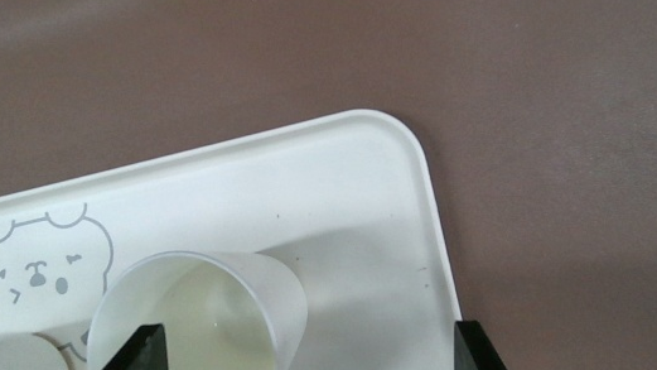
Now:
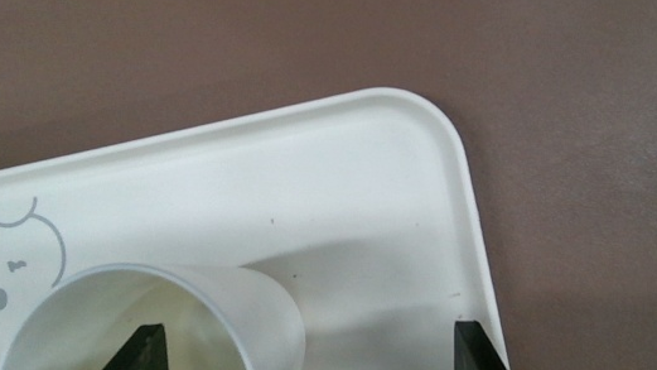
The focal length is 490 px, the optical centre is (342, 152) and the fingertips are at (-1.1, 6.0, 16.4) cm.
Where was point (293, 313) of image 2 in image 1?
[297, 288]
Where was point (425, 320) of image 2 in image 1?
[400, 288]
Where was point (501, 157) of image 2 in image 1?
[456, 160]
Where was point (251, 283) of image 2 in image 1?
[265, 265]
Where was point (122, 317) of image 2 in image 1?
[167, 294]
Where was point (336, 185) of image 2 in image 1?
[327, 186]
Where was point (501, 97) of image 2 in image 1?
[455, 113]
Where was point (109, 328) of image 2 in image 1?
[157, 303]
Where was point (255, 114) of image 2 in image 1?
[260, 132]
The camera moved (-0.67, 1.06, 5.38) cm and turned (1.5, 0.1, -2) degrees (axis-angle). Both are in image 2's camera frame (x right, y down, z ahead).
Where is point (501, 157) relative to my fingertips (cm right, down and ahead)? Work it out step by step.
In image 1: (456, 160)
Lens distortion: small
Without the rotation = (456, 160) rotated by (-1.5, -0.1, 2) degrees = (455, 177)
Shift in x = 455 - 501 = -46 px
Pixels from centre = 455 - 342 = 113 px
Depth = (focal length * move right - pixels from centre * move ahead) / shift = (490 * (-0.67) - 113 * 5.38) / (-46) = (-328.3 - 607.94) / (-46) = -936.24 / (-46) = 20.4 cm
Right of the camera = (x - centre x) * depth / focal length = (501 - 342) * 20.4 / 490 = 6.6 cm
Down from the camera = (y - centre y) * depth / focal length = (157 - 152) * 20.4 / 490 = 0.2 cm
From the fingertips = (right, down, depth) - fingertips = (6.6, 0.2, 20.4) - (-1.1, 6.0, 16.4) = (7.7, -5.8, 4.0) cm
Is that point where the fingertips would close? no
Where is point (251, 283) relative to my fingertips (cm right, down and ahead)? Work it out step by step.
In image 1: (265, 265)
Lens distortion: small
Without the rotation = (265, 265) rotated by (-1.5, -0.1, 2) degrees = (259, 276)
Shift in x = 259 - 251 = 8 px, too small to triangulate
Estimated depth ~ 17.6 cm
Right of the camera = (x - centre x) * depth / focal length = (251 - 342) * 17.6 / 490 = -3.3 cm
Down from the camera = (y - centre y) * depth / focal length = (283 - 152) * 17.6 / 490 = 4.7 cm
From the fingertips = (right, down, depth) - fingertips = (-3.3, 4.7, 17.6) - (-1.1, 6.0, 16.4) = (-2.2, -1.3, 1.2) cm
Is that point where the fingertips would close? maybe
